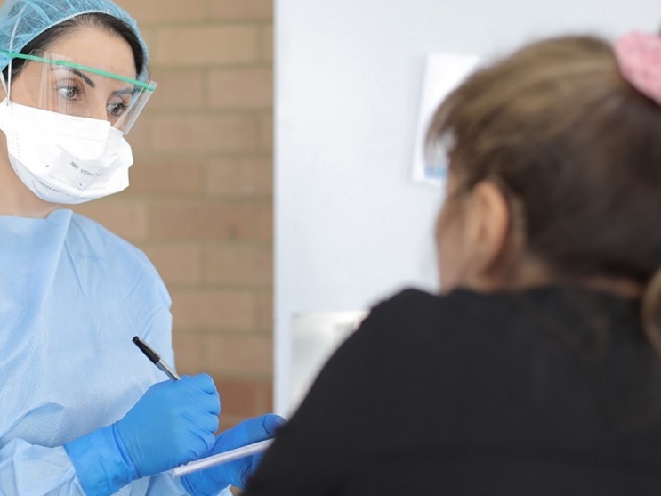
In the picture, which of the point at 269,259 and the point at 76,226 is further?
the point at 269,259

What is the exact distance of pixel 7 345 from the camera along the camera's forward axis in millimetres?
1206

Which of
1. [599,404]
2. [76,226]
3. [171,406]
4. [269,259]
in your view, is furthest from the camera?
[269,259]

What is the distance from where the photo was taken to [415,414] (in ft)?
2.05

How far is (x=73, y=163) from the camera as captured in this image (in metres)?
1.32

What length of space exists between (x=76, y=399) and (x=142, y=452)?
163 mm

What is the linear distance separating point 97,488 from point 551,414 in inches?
27.4

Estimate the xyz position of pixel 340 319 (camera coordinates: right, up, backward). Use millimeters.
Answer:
(16, -118, -1545)

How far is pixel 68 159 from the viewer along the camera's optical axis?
1.31 m

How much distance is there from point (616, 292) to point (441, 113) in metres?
0.20

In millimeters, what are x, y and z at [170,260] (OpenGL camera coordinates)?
(-355, -28, -2057)

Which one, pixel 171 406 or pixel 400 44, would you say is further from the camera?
pixel 400 44

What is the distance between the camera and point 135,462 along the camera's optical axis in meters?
1.14

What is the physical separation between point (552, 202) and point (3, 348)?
0.81 m

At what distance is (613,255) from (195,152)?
148 cm

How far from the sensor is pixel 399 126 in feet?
5.01

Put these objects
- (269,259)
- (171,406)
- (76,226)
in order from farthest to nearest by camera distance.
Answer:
(269,259) → (76,226) → (171,406)

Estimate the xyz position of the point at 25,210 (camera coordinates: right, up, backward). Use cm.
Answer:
(-45, 6, -136)

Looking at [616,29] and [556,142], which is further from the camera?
[616,29]

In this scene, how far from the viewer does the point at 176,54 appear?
2.04 m

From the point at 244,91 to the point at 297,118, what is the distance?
0.52 m

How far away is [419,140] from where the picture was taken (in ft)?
5.00

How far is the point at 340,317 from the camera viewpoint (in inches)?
60.8
